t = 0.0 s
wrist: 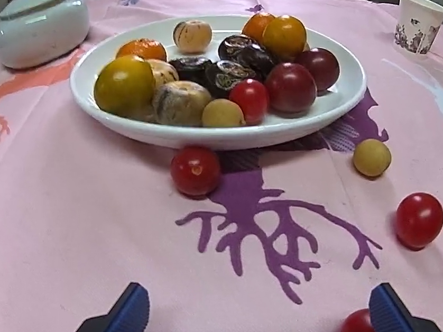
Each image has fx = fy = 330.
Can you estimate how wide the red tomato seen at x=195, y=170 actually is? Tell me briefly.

Just about 2.9 centimetres.

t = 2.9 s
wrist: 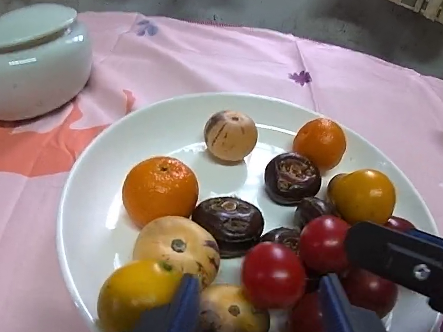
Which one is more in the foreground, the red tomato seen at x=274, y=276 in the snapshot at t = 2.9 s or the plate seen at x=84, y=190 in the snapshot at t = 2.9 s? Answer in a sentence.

Pretty sure it's the red tomato.

